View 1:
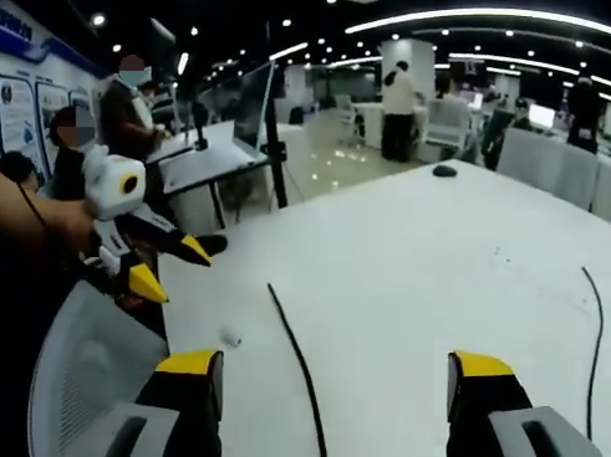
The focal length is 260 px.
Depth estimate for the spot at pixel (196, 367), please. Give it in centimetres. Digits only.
8.2
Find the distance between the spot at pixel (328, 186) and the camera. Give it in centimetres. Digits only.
302.9
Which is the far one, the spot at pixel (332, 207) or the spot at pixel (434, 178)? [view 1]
spot at pixel (434, 178)
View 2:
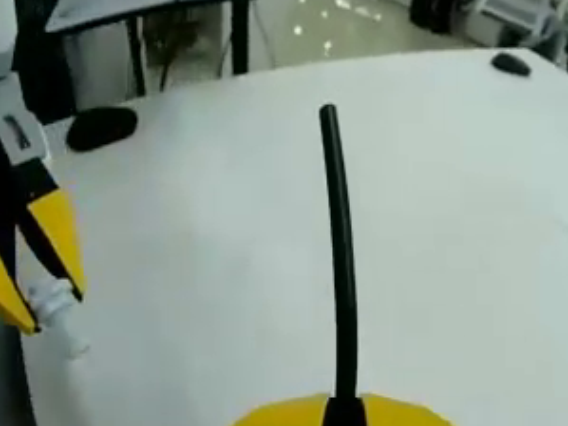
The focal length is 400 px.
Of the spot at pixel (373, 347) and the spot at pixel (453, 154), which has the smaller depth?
spot at pixel (373, 347)
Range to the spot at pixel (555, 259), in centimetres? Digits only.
37.3
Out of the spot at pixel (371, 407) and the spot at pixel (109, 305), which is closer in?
spot at pixel (371, 407)
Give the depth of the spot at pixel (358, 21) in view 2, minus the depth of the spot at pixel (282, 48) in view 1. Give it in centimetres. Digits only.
-173.1
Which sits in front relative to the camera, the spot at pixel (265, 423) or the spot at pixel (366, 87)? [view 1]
spot at pixel (265, 423)
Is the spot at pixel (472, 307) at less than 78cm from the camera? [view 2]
Yes.
